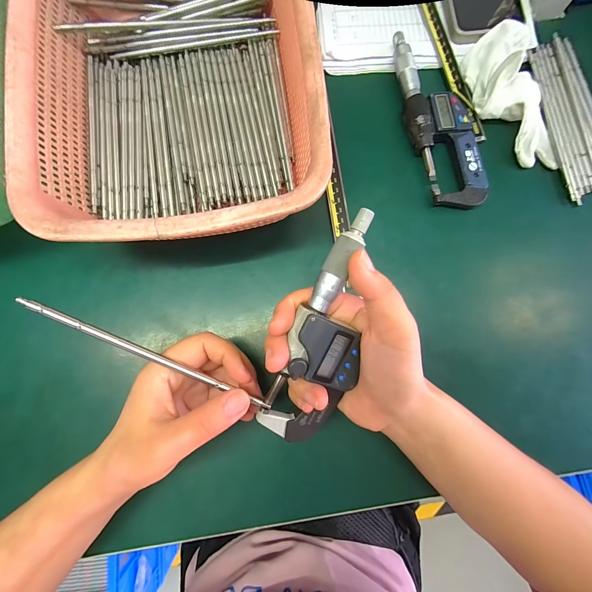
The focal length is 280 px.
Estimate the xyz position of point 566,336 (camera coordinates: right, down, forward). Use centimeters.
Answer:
(24.4, 3.7, 25.2)

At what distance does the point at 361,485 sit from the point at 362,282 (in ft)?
0.585

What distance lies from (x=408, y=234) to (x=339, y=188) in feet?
0.257

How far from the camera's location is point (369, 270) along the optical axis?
0.156 metres

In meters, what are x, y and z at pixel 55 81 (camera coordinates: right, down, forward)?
(-0.197, -0.175, 0.228)

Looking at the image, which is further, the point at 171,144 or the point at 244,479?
the point at 171,144

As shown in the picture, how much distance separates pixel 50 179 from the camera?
0.208 metres

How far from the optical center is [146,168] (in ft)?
0.823

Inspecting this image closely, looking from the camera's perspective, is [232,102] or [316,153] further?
[232,102]

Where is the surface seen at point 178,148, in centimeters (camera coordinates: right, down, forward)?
(-10.8, -13.6, 25.7)

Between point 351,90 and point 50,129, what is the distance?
265mm

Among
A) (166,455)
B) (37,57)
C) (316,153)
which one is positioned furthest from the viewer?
(37,57)

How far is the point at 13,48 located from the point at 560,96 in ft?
1.534

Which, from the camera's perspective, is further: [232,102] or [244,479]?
[232,102]

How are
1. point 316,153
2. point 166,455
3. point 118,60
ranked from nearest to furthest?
point 166,455
point 316,153
point 118,60

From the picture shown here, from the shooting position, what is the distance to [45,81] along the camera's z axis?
0.219m

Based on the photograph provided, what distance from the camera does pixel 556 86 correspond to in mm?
272

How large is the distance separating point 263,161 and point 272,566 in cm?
36.7

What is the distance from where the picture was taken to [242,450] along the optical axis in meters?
0.233

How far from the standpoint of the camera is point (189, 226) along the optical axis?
0.182m

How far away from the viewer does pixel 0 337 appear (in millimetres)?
243

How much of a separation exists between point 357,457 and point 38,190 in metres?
0.312

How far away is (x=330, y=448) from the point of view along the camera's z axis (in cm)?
23.0
